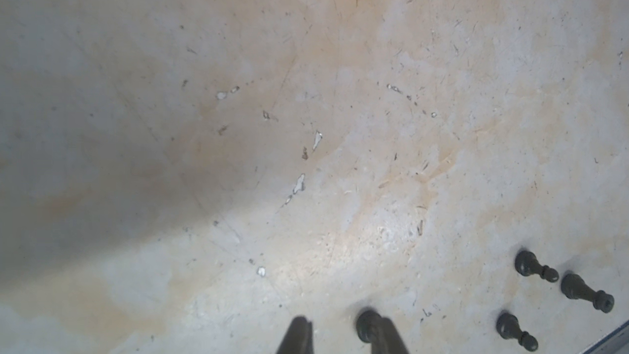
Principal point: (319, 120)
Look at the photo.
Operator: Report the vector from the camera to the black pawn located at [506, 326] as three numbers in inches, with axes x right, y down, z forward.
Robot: (4.5, 4.5, 8.4)
